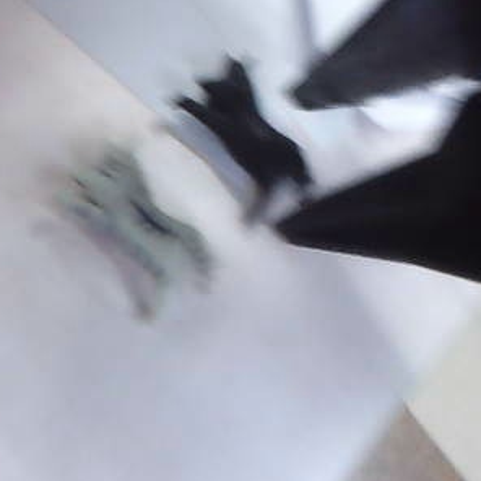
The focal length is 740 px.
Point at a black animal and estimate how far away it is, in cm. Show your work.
Position in the image: (268, 156)
Opposite edges: (208, 80), (276, 187)
Apparent size = √((276 − 208)² + (187 − 80)²) = 127 px
True size ≈ 4.7 cm
Depth = focal length × true size ÷ apparent size = 740 × 4.7 ÷ 127 = 27.4 cm
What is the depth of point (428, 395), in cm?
115.4
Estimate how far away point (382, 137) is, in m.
0.30
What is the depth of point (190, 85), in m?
0.27
